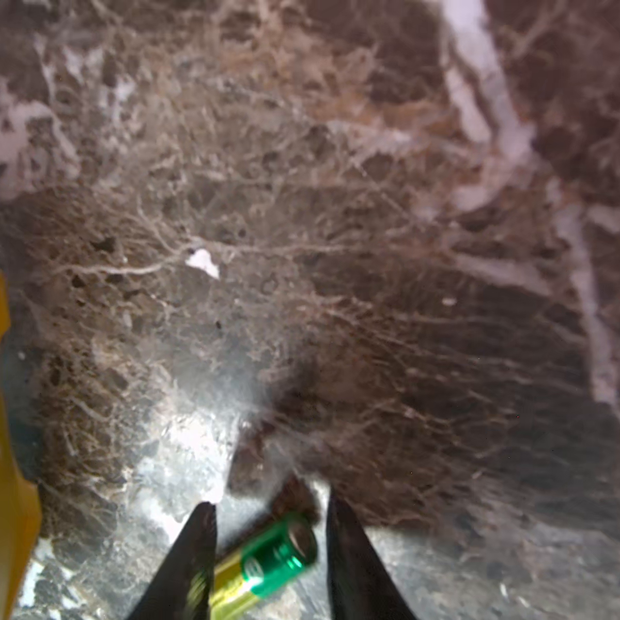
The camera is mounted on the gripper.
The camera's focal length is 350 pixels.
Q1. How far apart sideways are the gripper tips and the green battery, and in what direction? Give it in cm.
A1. About 0.2 centimeters right, I think.

